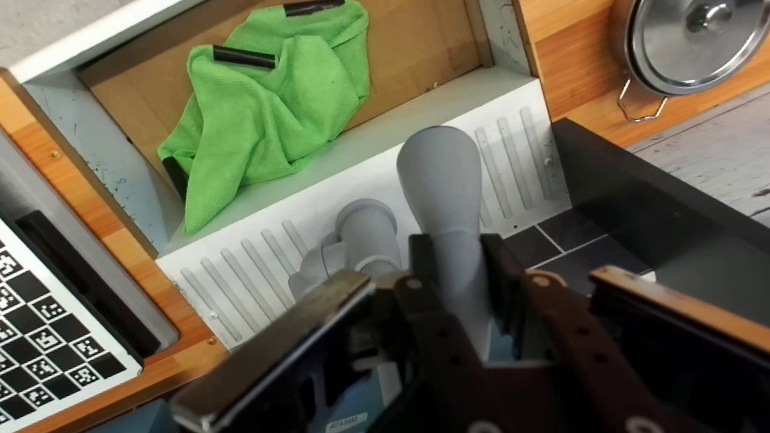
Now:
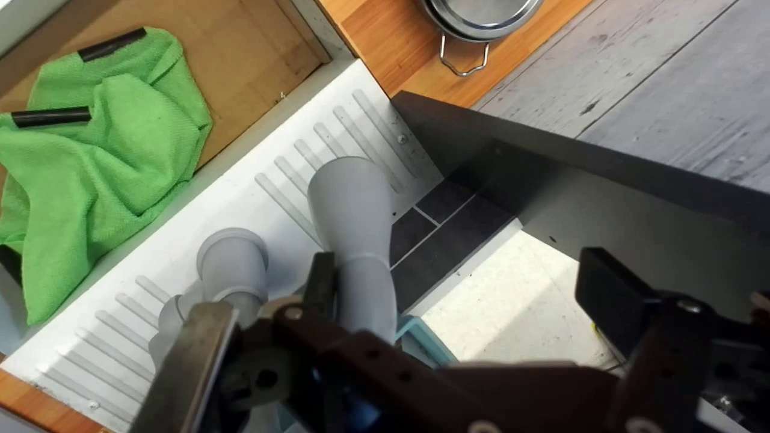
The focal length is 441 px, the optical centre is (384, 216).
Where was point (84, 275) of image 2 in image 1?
[229, 201]
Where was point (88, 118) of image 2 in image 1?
[272, 65]
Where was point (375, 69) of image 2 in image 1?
[549, 92]
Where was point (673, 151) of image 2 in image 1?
out of view
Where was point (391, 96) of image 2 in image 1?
[553, 120]
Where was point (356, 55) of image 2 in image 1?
[535, 74]
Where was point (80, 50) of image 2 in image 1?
[286, 4]
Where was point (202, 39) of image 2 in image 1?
[385, 18]
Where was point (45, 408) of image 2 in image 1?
[177, 306]
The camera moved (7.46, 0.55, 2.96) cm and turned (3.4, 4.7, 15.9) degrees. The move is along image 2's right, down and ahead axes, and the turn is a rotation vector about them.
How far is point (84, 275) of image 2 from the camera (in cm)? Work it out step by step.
Match in image 1: (229, 201)
Lens distortion: small
Corrected for the turn = (229, 201) rotated by (-3.4, -4.7, -15.9) degrees = (193, 276)
Shift in x = 193 - 84 = 109 px
Pixels from centre = 193 - 384 = -191 px
Depth = (focal length × move right - pixels from centre × move ahead) / shift = (441 × 7.46 - (-191) × 2.96) / 109 = (3289.86 - (-565.36)) / 109 = 3855.22 / 109 = 35.4 cm
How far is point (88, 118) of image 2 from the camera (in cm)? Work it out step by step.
Match in image 1: (272, 65)
Lens distortion: small
Corrected for the turn = (272, 65) rotated by (-3.4, -4.7, -15.9) degrees = (201, 131)
Shift in x = 201 - 88 = 113 px
Pixels from centre = 201 - 384 = -183 px
Depth = (focal length × move right - pixels from centre × move ahead) / shift = (441 × 7.46 - (-183) × 2.96) / 113 = (3289.86 - (-541.68)) / 113 = 3831.54 / 113 = 33.9 cm
